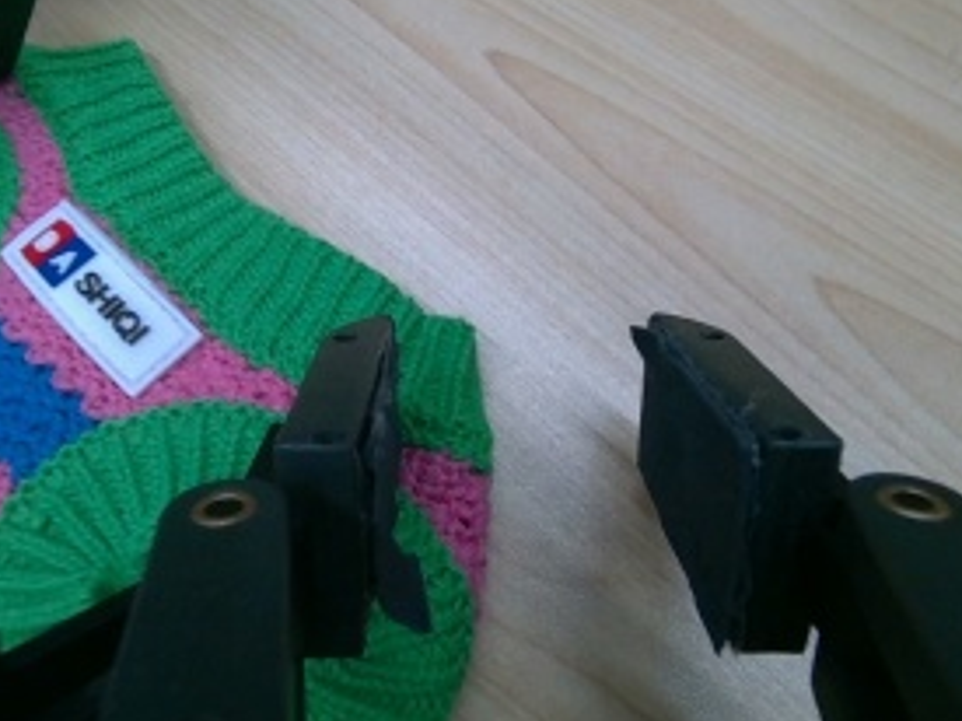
The white label is approximately 1.4 centimeters in width.
